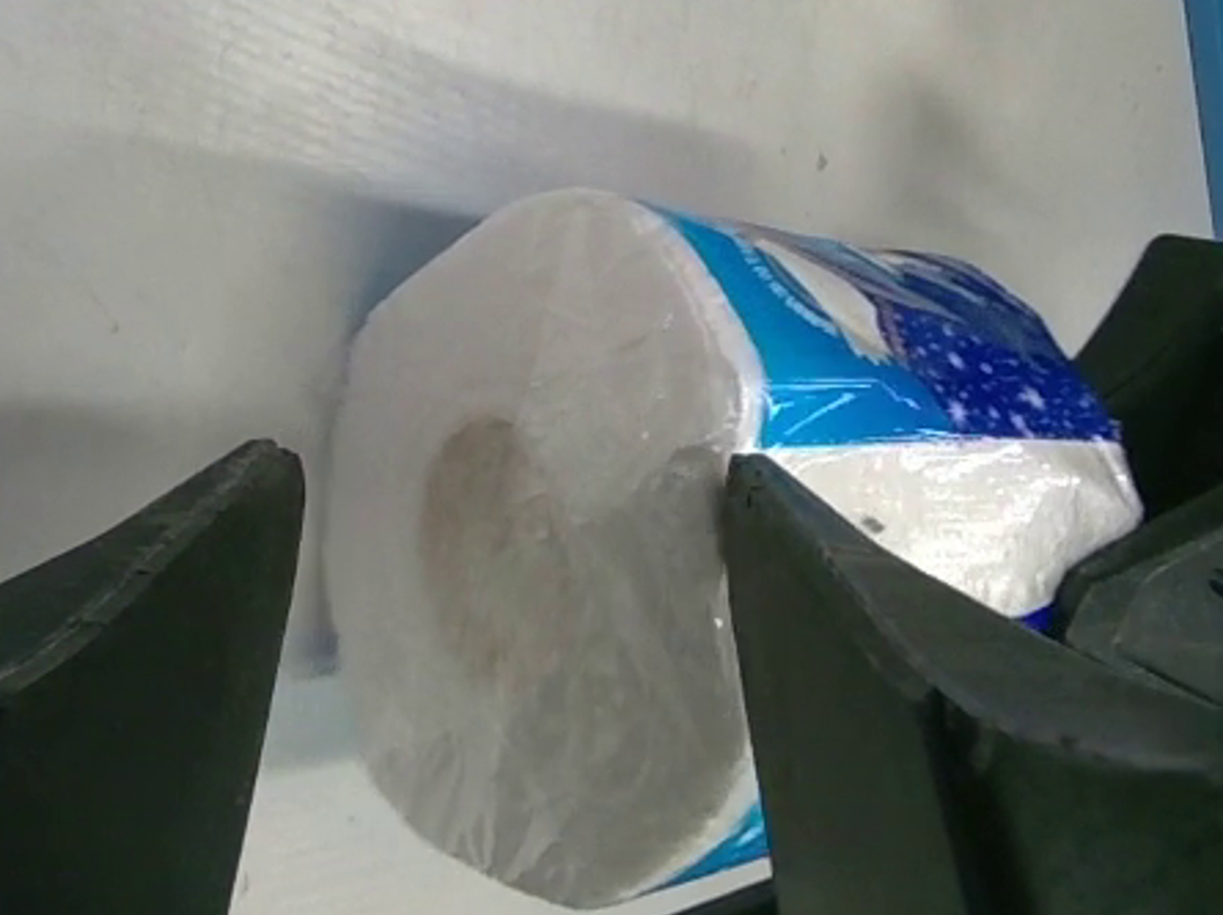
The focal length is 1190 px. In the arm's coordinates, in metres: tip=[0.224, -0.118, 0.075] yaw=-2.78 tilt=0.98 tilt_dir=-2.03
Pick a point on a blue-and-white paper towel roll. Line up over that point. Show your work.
Blue-and-white paper towel roll: at (622, 342)
Where the gripper would land: (198, 354)
Gap right in the picture ≈ 0.019 m
Gap up in the picture ≈ 0.014 m
Picture right, in the arm's axes = (cos(yaw), sin(yaw)) = (cos(-2.78), sin(-2.78)) = (-0.935, -0.354)
Picture up, in the arm's axes = (-sin(yaw), cos(yaw)) = (0.354, -0.935)
Move = gap right × picture right + gap up × picture up = 0.019 × (-0.935, -0.354) + 0.014 × (0.354, -0.935) = (-0.013, -0.020) m
Target = tip + move = (0.224, -0.118) + (-0.013, -0.020) = (0.211, -0.138) m
Length of the move = √((-0.013)² + (-0.020)²) = 0.024 m
Lined up before moving (within 0.02 m)? 0.024 ≥ 0.02, so no
